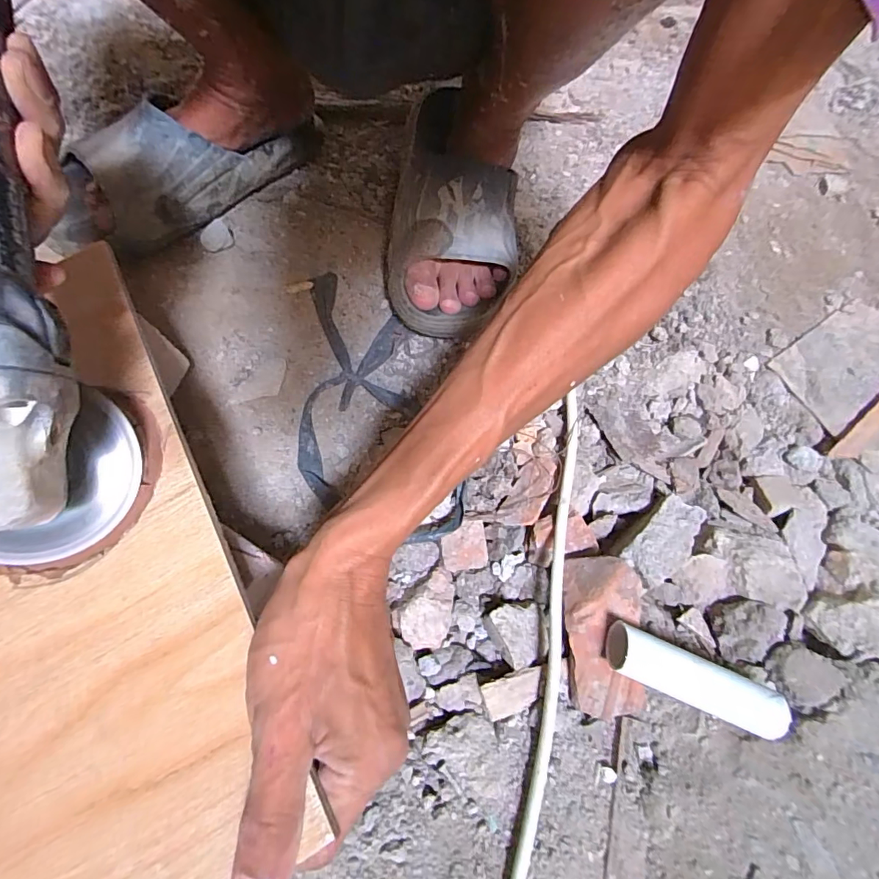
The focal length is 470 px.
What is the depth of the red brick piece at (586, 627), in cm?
34.2
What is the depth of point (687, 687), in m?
0.302
